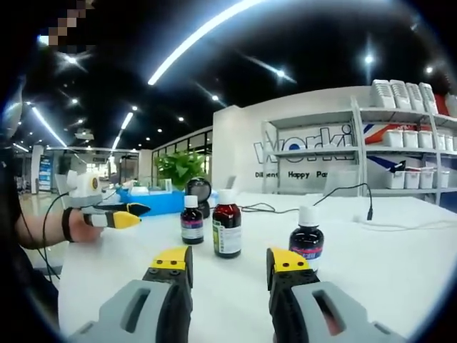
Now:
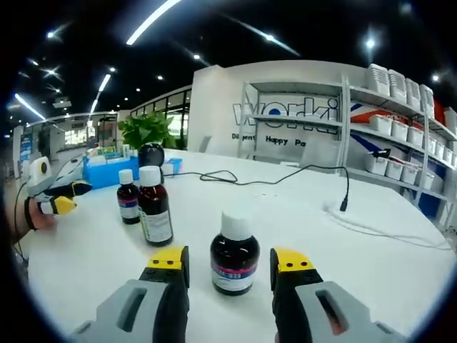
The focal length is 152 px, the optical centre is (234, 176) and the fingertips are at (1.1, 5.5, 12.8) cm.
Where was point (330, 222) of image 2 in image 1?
[361, 230]
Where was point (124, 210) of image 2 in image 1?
[188, 231]
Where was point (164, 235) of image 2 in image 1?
[238, 247]
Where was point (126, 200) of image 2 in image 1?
[192, 221]
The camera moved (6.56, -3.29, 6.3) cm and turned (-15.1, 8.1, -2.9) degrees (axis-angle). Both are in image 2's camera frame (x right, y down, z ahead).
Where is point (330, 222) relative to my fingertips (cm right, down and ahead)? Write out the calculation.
In image 1: (361, 230)
Lens distortion: too large to triangulate
Depth by eye ≈ 27.4 cm
Right of the camera ≈ 21.3 cm
Down from the camera ≈ 10.1 cm
From the fingertips = (right, down, depth) - fingertips = (21.3, 10.1, 27.4) - (1.1, 5.5, 12.8) = (20.2, 4.6, 14.6) cm
Would closing now pinch that exact spot? no
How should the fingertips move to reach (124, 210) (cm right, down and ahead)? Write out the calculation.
In image 1: (188, 231)
Lens distortion: too large to triangulate
Depth by eye ≈ 21.8 cm
Right of the camera ≈ -20.0 cm
Down from the camera ≈ 6.2 cm
From the fingertips = (right, down, depth) - fingertips = (-20.0, 6.2, 21.8) - (1.1, 5.5, 12.8) = (-21.1, 0.7, 9.0) cm
Would closing now pinch that exact spot? no
